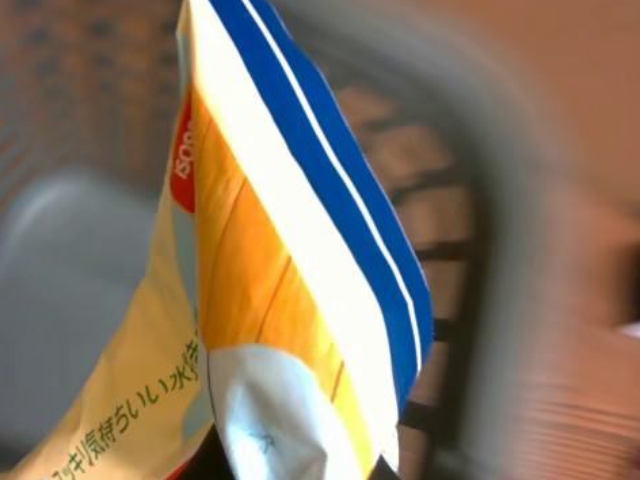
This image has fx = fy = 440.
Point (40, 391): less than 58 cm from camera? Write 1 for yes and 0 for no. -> 1
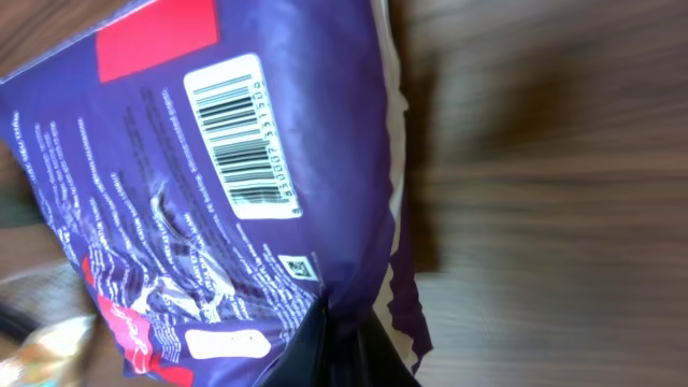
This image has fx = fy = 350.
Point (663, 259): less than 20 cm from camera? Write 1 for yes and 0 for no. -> 1
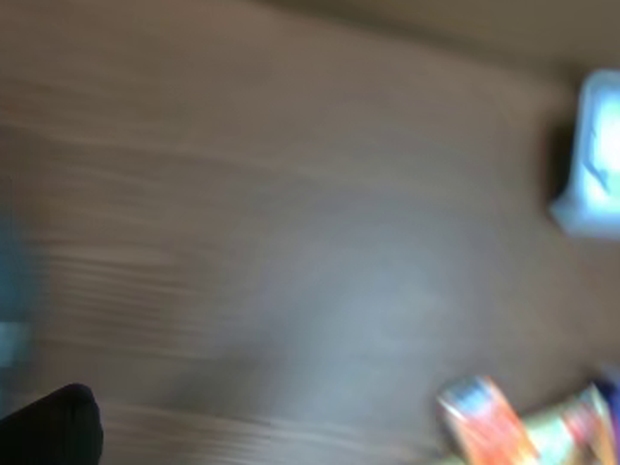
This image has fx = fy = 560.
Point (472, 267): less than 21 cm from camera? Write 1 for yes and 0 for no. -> 0
